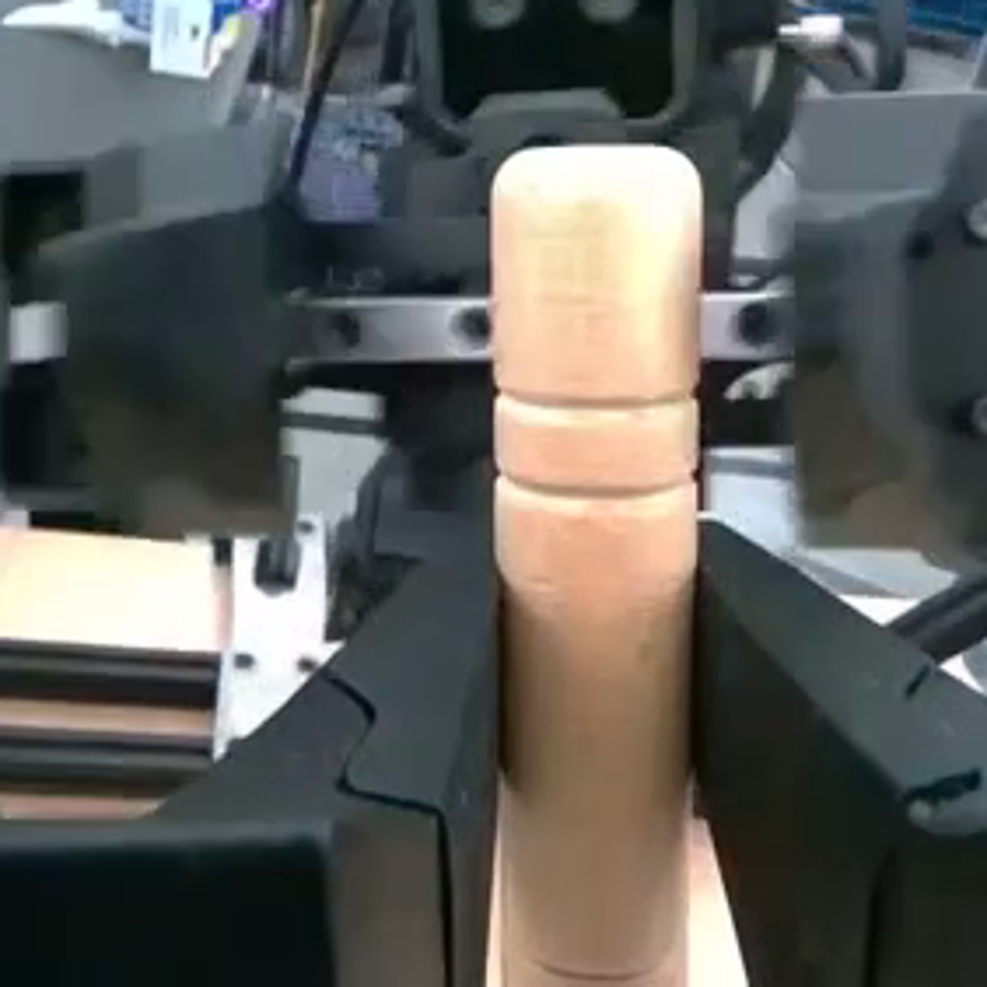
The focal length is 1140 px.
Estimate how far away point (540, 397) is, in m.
0.087
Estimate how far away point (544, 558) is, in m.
0.088
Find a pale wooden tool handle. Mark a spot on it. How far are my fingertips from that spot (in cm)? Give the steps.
Where the fingertips would meet: at (573, 567), depth ~ 11.0 cm
Pale wooden tool handle: at (593, 204), depth ~ 8.5 cm
Ahead = object depth - fingertip depth = 8.5 - 11.0 = -2.5 cm
Right of the fingertips ~ -0.1 cm
Down from the fingertips ~ -3.1 cm
Straight-line distance = sqrt(ahead**2 + right**2 + down**2) = sqrt((-2.5)**2 + (-0.1)**2 + (-3.1)**2) = 4.0 cm
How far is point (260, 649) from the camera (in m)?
0.554
